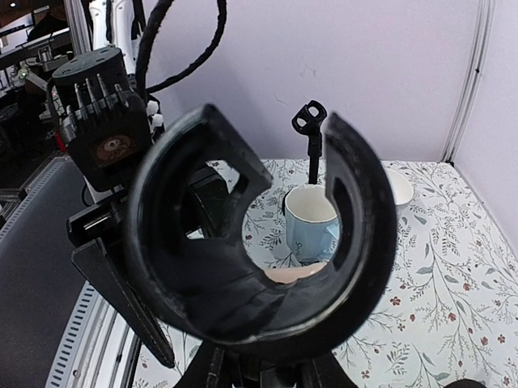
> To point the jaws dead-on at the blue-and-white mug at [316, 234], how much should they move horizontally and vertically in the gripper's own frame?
0.08m right, then 0.12m down
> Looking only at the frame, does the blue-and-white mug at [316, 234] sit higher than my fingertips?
yes
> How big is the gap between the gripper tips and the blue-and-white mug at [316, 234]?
0.29m
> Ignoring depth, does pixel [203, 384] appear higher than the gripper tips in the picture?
no
